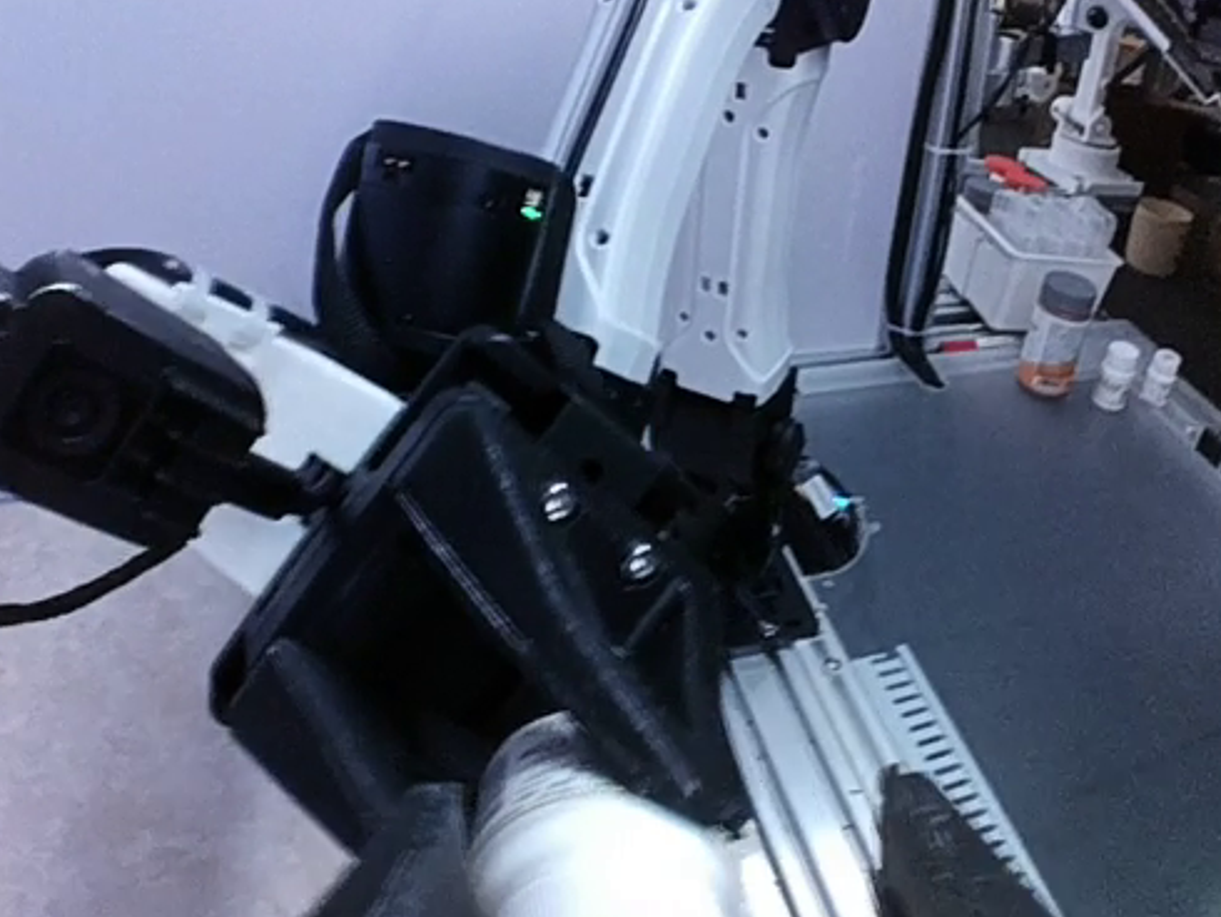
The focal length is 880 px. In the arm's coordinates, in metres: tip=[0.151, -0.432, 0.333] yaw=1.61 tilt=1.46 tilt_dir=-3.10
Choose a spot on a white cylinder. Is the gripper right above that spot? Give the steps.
White cylinder: pixel (606, 870)
Where the gripper would land: (673, 819)
Offset right in the image ≈ -0.007 m
Offset up in the image ≈ -0.011 m
Image right, in the arm's axes = (cos(yaw), sin(yaw)) = (cos(1.61), sin(1.61)) = (-0.039, 0.999)
Image up, in the arm's axes = (-sin(yaw), cos(yaw)) = (-0.999, -0.039)
Move = offset right * image right + offset up * image up = -0.007 * (-0.039, 0.999) + (-0.011) * (-0.999, -0.039) = (0.011, -0.007) m
Target = tip + move = (0.151, -0.432) + (0.011, -0.007) = (0.162, -0.439) m
Length of the move = sqrt(0.011^2 + (-0.007)^2) = 0.013 m
Lined up (within 0.02 m)? 0.013 < 0.02, so yes
